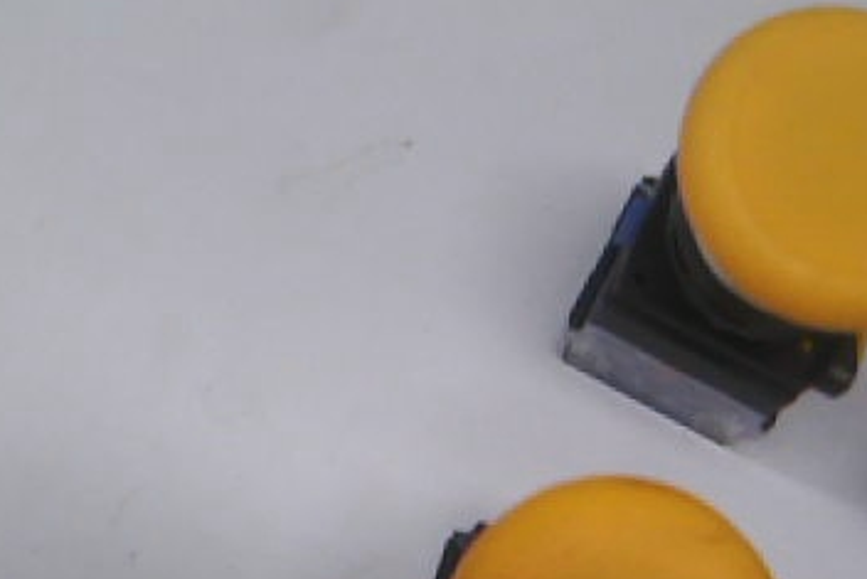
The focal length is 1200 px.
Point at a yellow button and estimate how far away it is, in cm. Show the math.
Position in the image: (838, 163)
Edges: (838, 8), (838, 328)
Apparent span = 328 - 8 = 320 px
True span ≈ 3.8 cm
Distance = focal length · true span / apparent span = 1200 · 3.8 / 320 = 14.2 cm
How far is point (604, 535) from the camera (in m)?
0.128
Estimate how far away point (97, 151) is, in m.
0.206
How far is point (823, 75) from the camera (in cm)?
14.1
